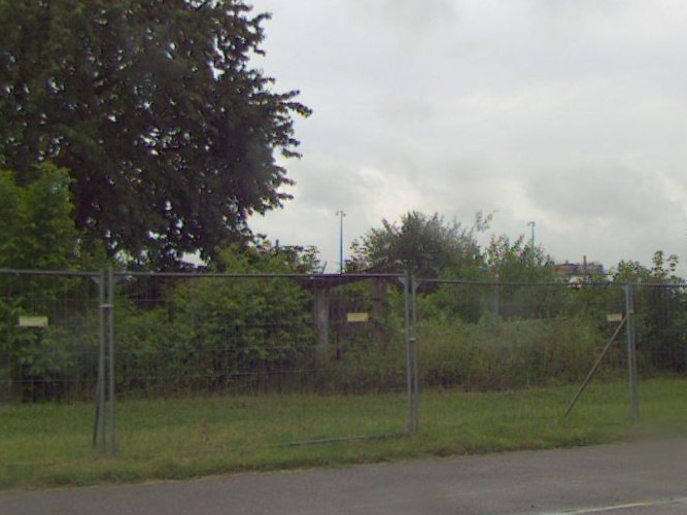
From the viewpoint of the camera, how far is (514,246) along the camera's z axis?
28.7 metres

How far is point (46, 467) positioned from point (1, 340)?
28.3 feet

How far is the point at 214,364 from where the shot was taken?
18501 mm

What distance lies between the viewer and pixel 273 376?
1894 centimetres

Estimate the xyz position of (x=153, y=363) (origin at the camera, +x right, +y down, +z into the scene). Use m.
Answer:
(-3.32, 1.80, 17.92)

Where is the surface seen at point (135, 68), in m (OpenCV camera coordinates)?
(-5.11, -4.46, 25.44)

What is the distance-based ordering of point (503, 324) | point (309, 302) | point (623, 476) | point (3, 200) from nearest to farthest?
point (623, 476), point (3, 200), point (309, 302), point (503, 324)

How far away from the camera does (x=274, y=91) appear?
90.1 feet

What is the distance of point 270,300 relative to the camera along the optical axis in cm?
1945

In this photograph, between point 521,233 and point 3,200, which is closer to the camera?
point 3,200

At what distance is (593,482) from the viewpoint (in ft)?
27.8

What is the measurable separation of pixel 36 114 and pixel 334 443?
54.7ft

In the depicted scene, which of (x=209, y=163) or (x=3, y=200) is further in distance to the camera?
(x=209, y=163)

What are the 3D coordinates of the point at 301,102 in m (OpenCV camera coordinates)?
(-1.13, -3.99, 27.61)

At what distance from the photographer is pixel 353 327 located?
2096 cm

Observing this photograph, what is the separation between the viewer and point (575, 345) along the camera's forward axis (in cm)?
2204

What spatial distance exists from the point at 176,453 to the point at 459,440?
318 centimetres

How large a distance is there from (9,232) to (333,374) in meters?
6.29

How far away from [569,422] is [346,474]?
3917 mm

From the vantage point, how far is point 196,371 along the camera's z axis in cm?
1833

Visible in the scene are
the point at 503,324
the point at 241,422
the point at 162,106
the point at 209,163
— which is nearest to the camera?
the point at 241,422

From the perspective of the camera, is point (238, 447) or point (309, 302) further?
point (309, 302)

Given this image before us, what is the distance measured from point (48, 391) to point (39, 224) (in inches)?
110
